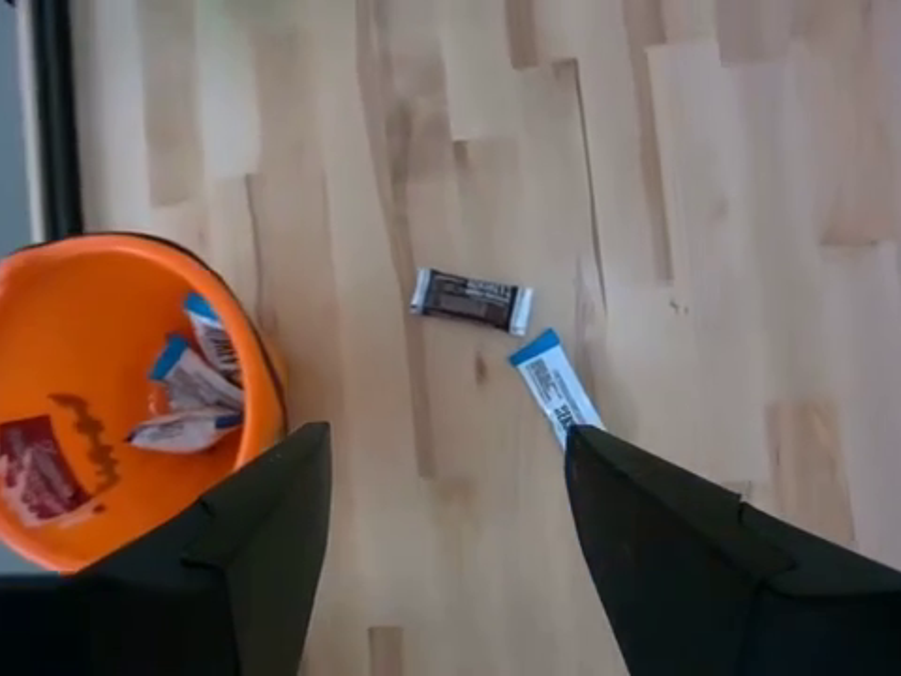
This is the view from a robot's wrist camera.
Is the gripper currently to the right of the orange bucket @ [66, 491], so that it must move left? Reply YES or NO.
YES
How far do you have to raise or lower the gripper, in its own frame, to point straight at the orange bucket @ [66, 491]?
down: 5.5 inches
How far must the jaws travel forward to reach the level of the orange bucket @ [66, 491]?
roughly 7.8 inches
